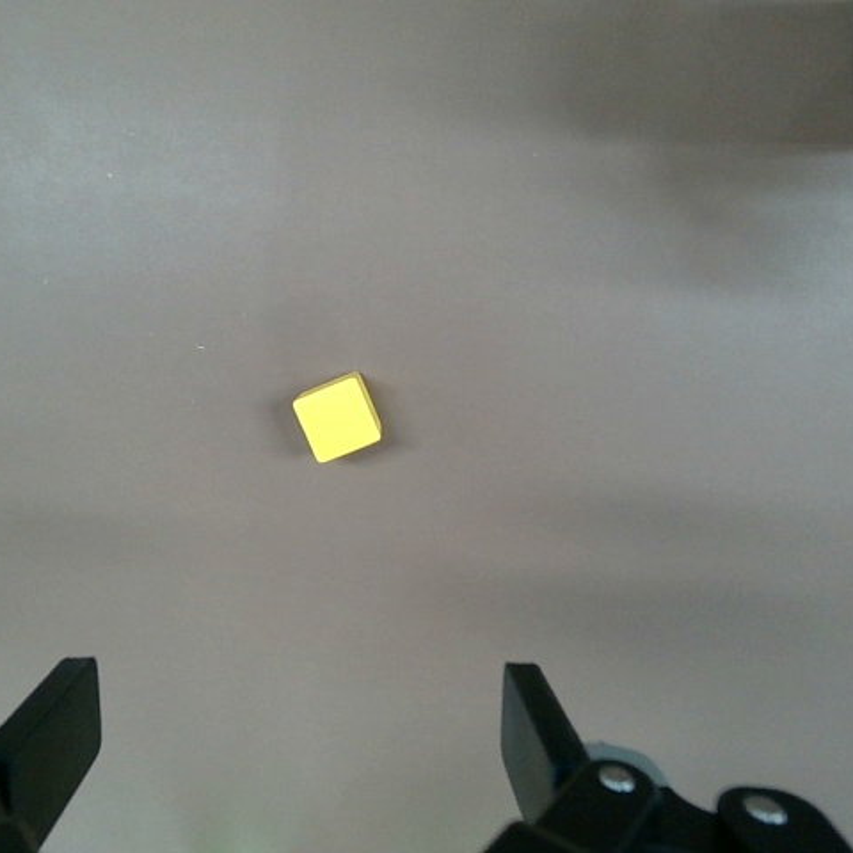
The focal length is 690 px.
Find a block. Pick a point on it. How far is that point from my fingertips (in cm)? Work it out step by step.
Where the fingertips would meet: at (307, 679), depth ≈ 16.4 cm
Block: at (340, 418), depth ≈ 49.0 cm
Ahead = object depth - fingertip depth = 49.0 - 16.4 = 32.6 cm
Right of the fingertips ≈ 0.2 cm
Down from the fingertips ≈ -6.7 cm
Distance = √(ahead² + right² + down²) = √(32.6² + 0.2² + (-6.7)²) = 33.3 cm
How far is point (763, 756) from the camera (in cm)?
57.1
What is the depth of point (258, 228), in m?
0.515
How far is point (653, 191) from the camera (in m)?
0.495
